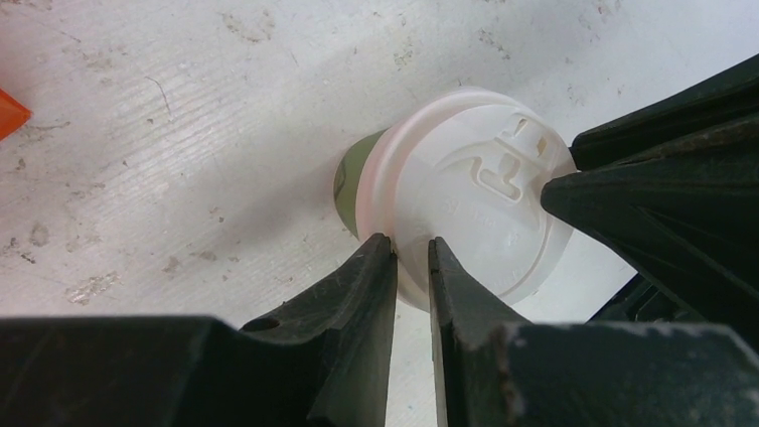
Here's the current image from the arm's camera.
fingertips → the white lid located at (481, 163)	3.9 cm
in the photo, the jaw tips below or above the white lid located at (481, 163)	Below
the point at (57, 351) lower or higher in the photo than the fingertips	Lower
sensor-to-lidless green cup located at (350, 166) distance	25.3 cm
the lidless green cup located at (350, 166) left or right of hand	Left
